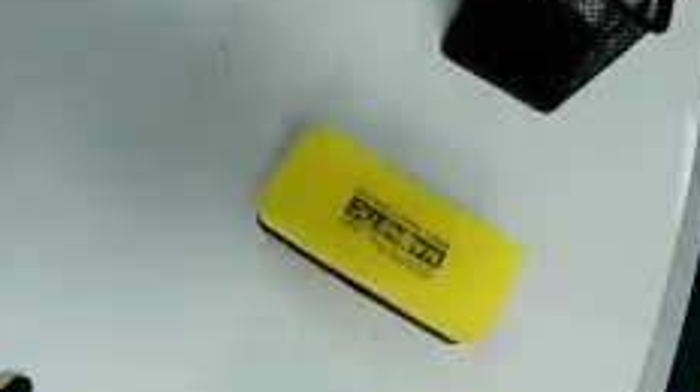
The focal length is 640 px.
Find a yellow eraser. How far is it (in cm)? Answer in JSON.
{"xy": [339, 203], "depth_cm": 25.7}
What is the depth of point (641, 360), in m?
0.290
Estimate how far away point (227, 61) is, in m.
0.298
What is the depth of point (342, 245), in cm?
25.1
